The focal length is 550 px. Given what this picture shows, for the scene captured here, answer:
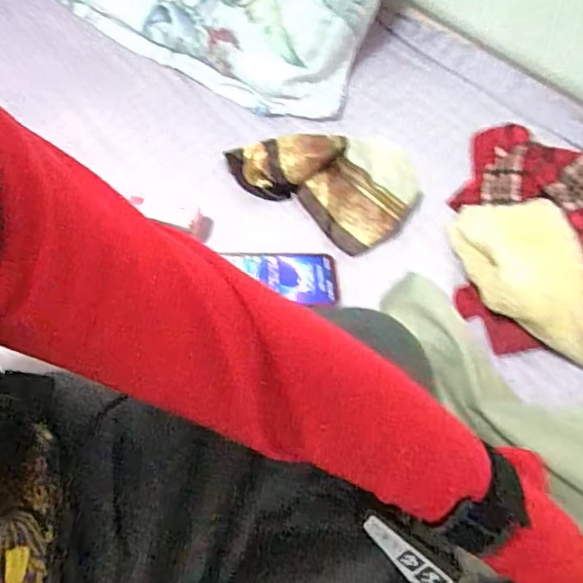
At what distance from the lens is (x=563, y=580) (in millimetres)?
368

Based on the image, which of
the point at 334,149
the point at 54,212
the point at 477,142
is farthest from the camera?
the point at 477,142

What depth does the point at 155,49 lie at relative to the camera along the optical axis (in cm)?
86.0

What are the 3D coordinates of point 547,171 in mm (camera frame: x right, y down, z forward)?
(305, -151, 712)

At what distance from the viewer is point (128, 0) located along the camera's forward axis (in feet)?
2.940

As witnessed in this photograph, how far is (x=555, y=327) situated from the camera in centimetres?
61.3

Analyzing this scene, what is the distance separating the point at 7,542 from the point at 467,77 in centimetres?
87.9

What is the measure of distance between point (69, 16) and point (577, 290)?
0.883 meters

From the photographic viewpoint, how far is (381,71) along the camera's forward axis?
2.773 ft

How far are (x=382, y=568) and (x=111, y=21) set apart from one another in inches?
34.36

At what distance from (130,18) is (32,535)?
35.45 inches

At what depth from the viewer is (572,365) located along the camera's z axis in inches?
26.59

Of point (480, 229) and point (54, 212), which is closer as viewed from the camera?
point (54, 212)

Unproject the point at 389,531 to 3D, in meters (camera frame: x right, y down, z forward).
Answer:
(0.058, 0.150, 0.378)

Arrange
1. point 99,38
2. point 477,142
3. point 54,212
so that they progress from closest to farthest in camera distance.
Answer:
point 54,212, point 477,142, point 99,38

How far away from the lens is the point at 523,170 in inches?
28.66

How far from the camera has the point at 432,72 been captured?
34.72 inches

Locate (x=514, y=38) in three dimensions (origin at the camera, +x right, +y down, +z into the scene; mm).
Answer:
(360, -421, 931)

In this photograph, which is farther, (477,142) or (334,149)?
(477,142)

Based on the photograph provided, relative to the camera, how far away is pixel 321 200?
72.1cm

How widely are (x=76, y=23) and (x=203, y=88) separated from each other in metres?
0.292

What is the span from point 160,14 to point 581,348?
30.05 inches
